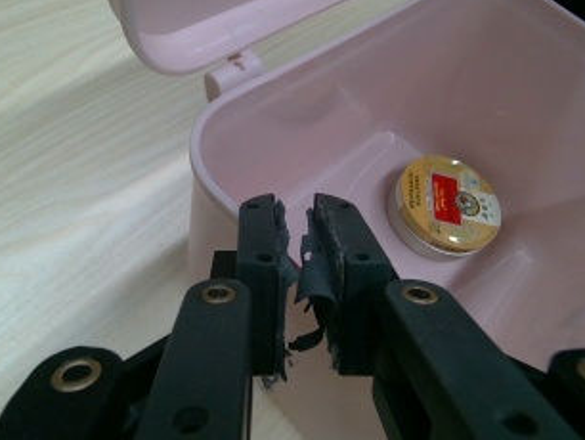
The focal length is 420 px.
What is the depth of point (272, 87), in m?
0.144
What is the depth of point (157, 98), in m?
0.297
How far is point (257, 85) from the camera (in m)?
0.131
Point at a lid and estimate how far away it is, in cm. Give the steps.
Position in the image: (440, 199)
Edge pixels: (398, 180), (496, 231)
Size in the image = √((496 - 398)² + (231 - 180)²) = 110 px
True size ≈ 6.9 cm
Depth = focal length × true size / size in the image = 420 × 6.9 / 110 = 26.3 cm
